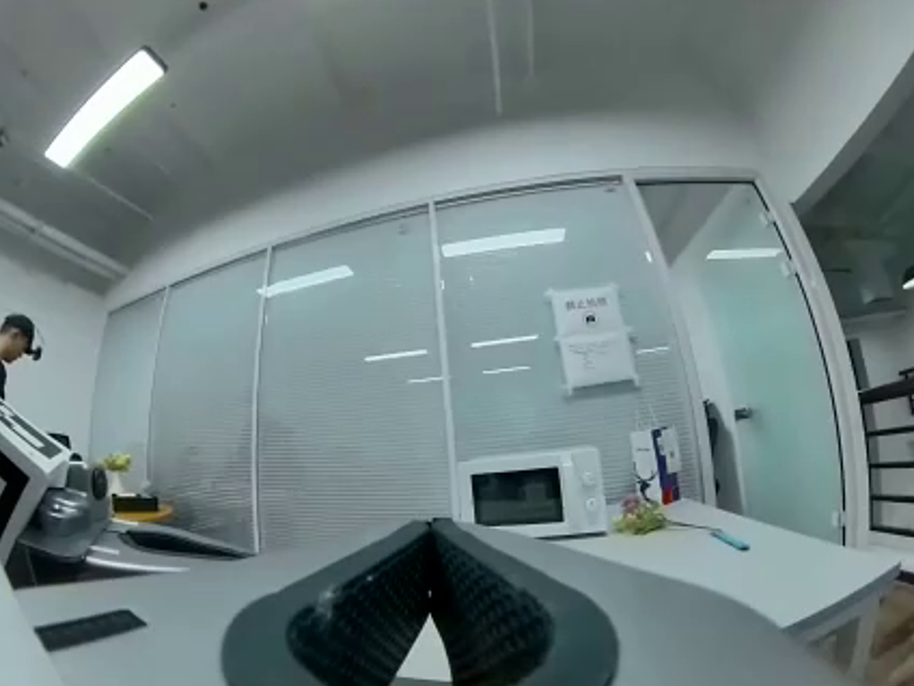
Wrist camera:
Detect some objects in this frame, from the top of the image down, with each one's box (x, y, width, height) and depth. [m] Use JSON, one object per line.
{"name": "white paper sign", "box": [548, 285, 77, 54], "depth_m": 1.376}
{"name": "white paper sign", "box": [558, 330, 80, 60], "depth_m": 1.328}
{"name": "white microwave", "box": [457, 447, 151, 90], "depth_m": 0.876}

